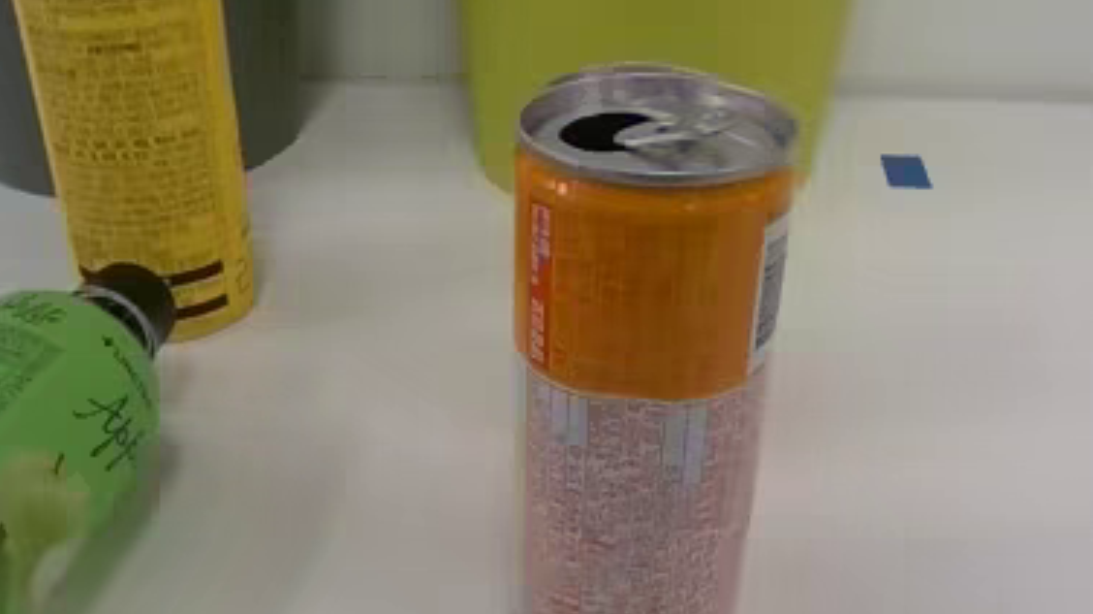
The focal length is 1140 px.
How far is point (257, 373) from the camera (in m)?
0.388
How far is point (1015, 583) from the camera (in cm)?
29.7
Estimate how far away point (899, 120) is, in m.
0.577
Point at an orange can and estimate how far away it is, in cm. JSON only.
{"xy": [646, 245], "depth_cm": 19.4}
